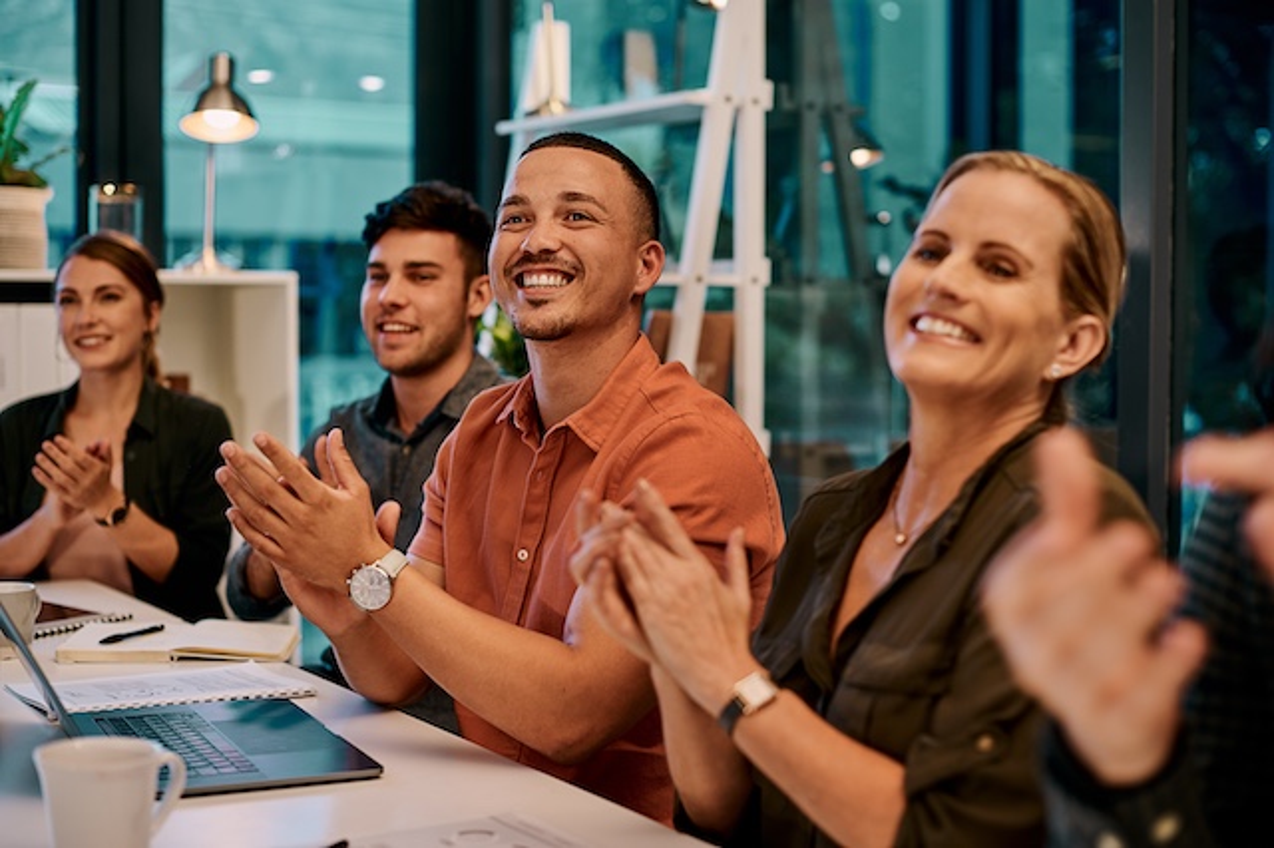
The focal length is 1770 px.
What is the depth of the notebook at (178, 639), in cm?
216.5
